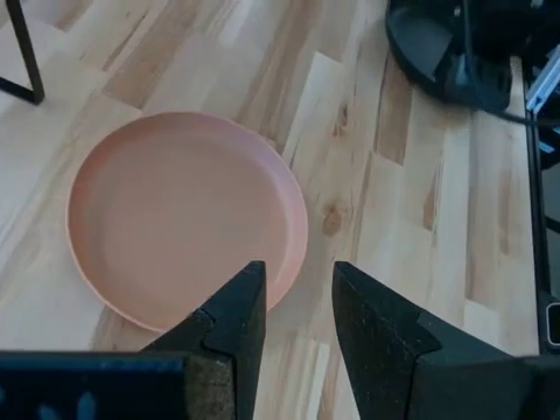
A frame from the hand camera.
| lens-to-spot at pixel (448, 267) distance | 39.1 centimeters |
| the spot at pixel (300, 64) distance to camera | 42.7 centimeters |
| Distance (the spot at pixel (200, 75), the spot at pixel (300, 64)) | 12.0 centimeters |
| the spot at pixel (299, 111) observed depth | 40.0 centimeters |
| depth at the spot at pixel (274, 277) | 32.0 centimeters |
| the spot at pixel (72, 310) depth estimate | 25.6 centimeters |
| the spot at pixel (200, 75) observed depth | 37.2 centimeters |
